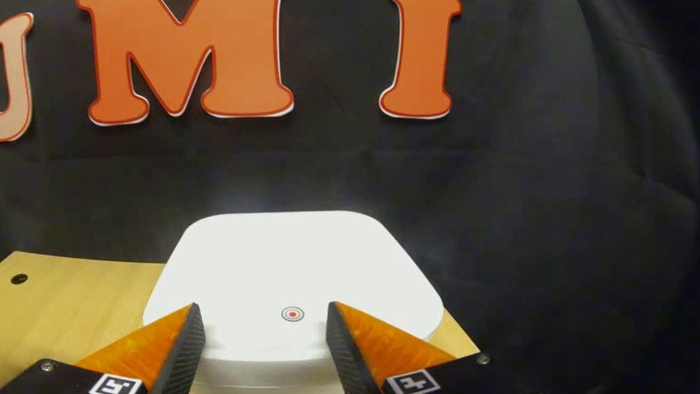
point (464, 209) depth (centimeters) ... 61.3
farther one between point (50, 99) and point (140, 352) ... point (50, 99)
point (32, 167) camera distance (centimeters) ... 27.0
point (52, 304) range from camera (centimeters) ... 30.0
